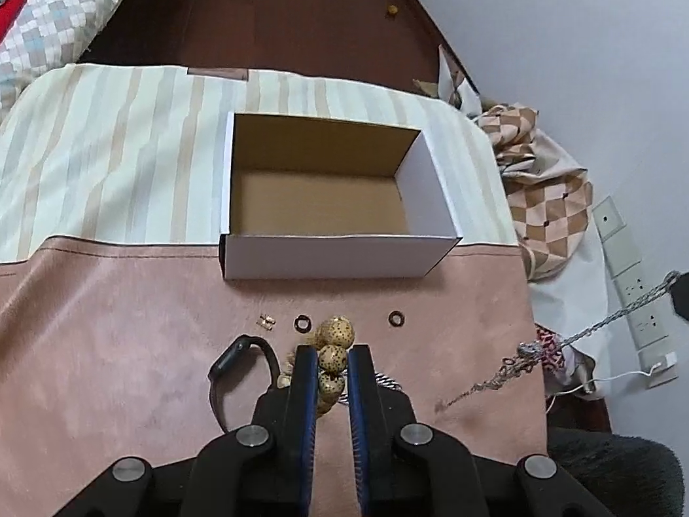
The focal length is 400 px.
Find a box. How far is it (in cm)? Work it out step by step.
Position in the image: (320, 198)
Edge pixels: (339, 120), (339, 278)
Size in pixels = 278 - 120 = 158 px
True size ~ 13.8 cm
Distance from the camera = focal length * true size / size in pixels = 400 * 13.8 / 158 = 34.9 cm
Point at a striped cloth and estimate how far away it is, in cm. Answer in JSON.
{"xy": [99, 154], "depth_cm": 33.6}
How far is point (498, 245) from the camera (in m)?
0.406
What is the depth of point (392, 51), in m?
1.385
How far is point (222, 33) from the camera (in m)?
1.209
